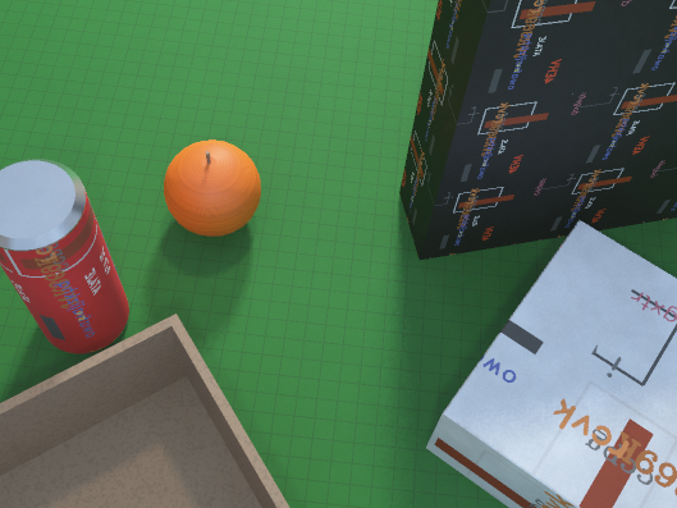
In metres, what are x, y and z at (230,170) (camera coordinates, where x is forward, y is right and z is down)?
(0.514, -0.066, -0.051)

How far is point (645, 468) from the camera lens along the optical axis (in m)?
0.425

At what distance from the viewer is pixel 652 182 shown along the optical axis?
0.525 m

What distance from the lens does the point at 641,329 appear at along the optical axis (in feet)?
1.521

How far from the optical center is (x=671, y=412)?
0.440 m

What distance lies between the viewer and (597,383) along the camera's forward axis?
0.447m

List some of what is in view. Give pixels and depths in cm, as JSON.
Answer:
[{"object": "can", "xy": [53, 252], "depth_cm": 40.3}]

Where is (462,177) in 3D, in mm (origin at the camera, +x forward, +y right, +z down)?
(472, 70, -43)

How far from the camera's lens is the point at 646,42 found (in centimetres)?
40.2

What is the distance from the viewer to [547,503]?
1.425ft

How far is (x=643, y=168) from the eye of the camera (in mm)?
507

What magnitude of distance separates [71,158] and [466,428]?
0.330 m
